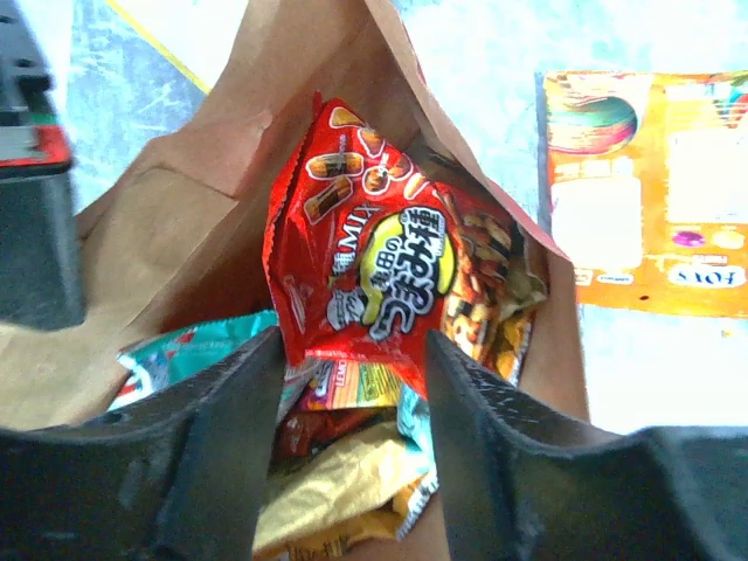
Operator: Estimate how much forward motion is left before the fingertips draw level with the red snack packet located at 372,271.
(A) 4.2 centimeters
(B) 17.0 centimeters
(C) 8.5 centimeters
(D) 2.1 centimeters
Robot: (D) 2.1 centimeters
